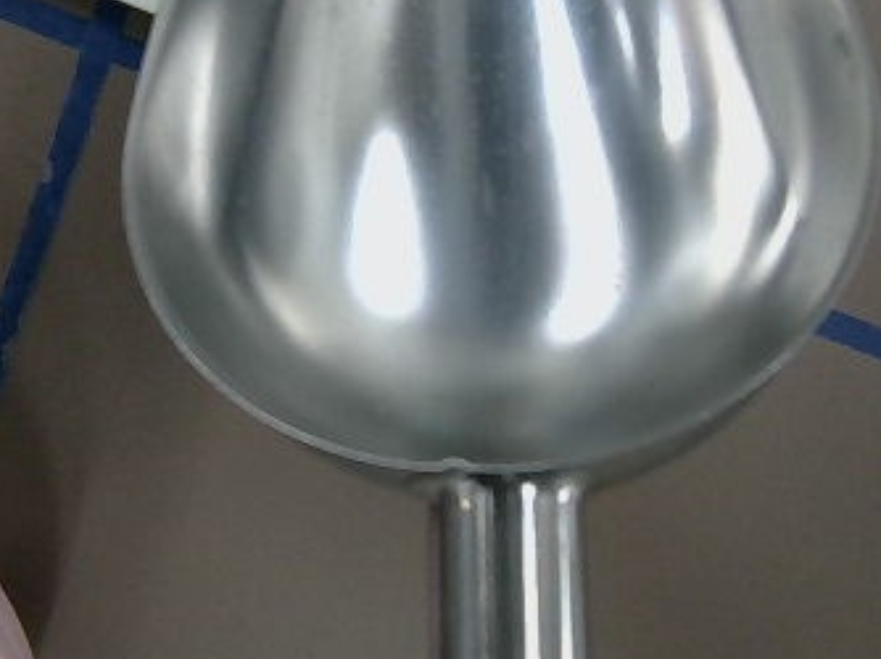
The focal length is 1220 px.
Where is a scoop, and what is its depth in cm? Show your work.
Pixel: (502, 141)
Opposite edges: (126, 172), (778, 365)
Size in the image = √((778 − 126)² + (365 − 172)²) = 680 px
Physical size ≈ 9.2 cm
Distance from the camera = focal length × physical size ÷ size in the image = 1220 × 9.2 ÷ 680 = 16.5 cm
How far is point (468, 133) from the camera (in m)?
0.156
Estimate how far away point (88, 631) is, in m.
0.412
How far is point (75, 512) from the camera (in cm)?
40.3
